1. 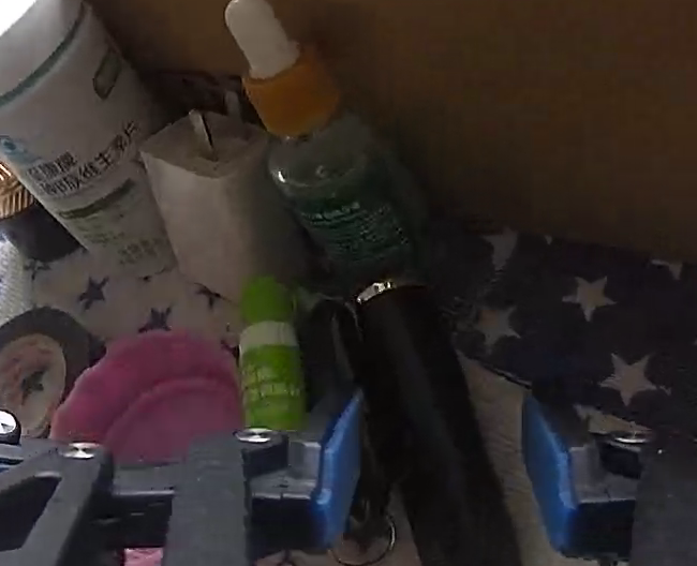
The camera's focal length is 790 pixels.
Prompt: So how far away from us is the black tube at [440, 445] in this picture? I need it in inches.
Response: 6.7 in

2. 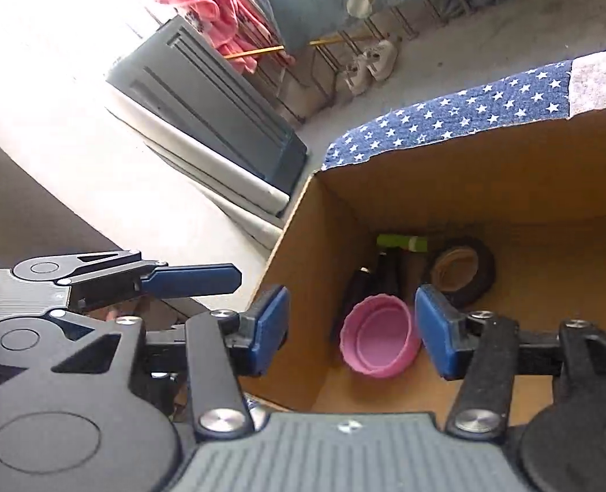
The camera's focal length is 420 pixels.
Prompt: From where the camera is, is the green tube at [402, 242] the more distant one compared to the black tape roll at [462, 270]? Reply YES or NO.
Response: YES

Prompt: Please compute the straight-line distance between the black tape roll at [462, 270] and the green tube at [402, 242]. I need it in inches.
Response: 3.5 in

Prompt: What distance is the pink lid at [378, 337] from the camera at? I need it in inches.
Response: 16.7 in

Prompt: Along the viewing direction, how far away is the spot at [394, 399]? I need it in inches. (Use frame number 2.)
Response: 14.9 in

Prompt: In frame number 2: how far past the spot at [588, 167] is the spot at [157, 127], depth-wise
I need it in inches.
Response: 40.9 in

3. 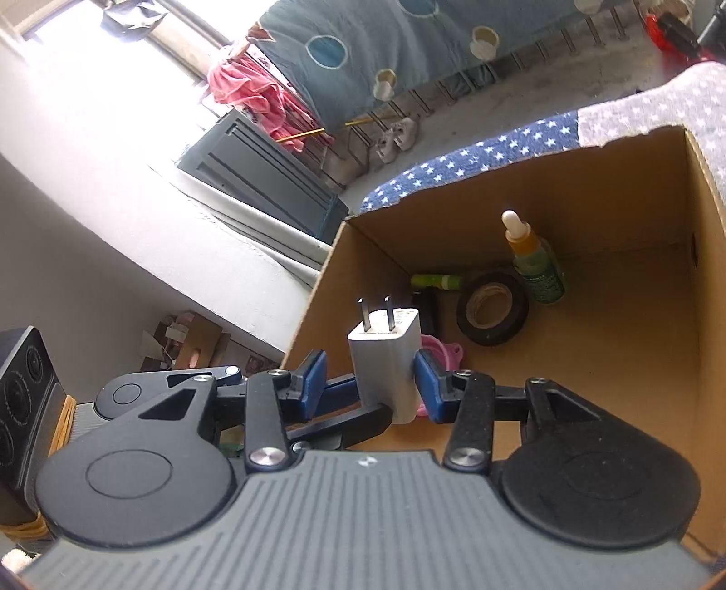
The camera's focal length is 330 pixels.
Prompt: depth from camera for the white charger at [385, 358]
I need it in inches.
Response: 5.1 in

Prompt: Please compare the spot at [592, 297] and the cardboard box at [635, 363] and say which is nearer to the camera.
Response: the cardboard box at [635, 363]

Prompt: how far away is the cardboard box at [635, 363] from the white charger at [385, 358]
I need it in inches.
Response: 8.7 in

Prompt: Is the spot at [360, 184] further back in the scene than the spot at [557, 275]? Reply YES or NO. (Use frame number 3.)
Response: YES

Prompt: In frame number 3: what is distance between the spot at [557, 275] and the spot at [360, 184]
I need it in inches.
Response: 71.4 in

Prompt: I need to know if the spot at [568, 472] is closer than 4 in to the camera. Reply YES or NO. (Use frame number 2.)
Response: YES

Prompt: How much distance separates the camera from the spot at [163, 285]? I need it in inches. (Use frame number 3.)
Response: 40.4 in

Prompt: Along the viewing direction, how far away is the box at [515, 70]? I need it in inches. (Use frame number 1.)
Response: 7.5 in

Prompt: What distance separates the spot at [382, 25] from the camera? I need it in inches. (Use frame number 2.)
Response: 78.1 in

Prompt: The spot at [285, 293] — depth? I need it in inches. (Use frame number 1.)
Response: 9.7 in

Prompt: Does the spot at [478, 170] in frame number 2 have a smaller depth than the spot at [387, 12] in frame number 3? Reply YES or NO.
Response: YES

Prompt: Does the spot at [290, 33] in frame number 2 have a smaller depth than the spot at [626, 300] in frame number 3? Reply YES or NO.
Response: NO

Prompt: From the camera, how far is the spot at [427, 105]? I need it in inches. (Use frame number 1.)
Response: 8.7 in

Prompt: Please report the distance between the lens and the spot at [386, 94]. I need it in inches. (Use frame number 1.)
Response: 8.9 in

